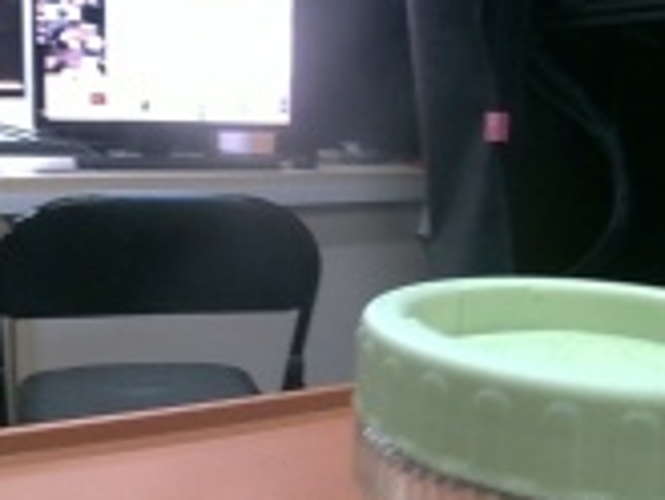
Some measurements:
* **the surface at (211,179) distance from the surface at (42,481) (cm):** 145
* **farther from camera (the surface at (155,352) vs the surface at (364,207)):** surface at (364,207)
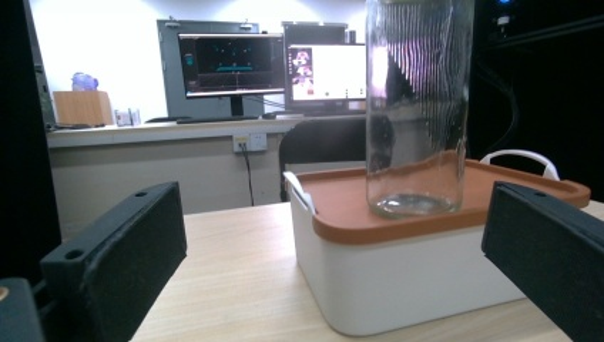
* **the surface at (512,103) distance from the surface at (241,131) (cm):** 128
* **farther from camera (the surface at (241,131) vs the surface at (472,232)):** surface at (241,131)
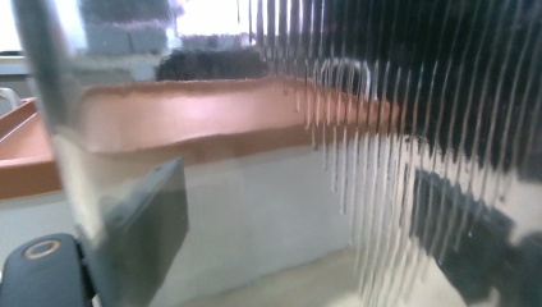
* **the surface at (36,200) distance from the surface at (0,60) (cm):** 143
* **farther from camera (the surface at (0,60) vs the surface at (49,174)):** surface at (0,60)
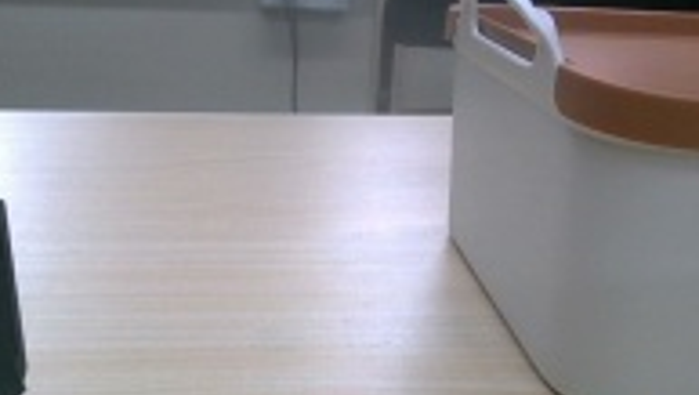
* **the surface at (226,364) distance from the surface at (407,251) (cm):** 11
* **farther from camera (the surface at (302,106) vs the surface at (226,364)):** surface at (302,106)
